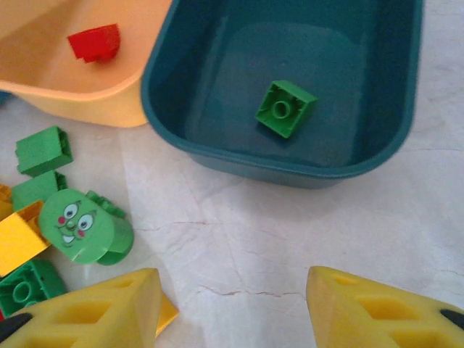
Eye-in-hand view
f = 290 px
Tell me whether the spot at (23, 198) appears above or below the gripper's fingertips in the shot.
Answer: above
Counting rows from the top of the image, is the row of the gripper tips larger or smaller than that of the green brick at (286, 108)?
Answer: larger
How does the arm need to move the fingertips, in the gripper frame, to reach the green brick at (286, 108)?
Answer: right: 4.3cm, up: 2.2cm, forward: 15.2cm
